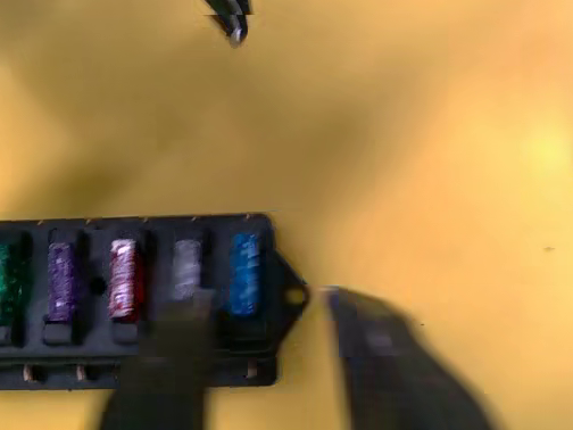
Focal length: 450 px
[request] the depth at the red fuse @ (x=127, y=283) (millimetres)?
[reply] Depth: 114 millimetres.
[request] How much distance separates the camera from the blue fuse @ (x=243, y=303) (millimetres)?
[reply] 113 millimetres, roughly.
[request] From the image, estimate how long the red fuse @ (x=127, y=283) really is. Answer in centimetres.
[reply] Approximately 2.2 centimetres.
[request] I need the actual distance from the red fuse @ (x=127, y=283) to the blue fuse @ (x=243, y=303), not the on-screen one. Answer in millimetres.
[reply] Looks like 30 millimetres.
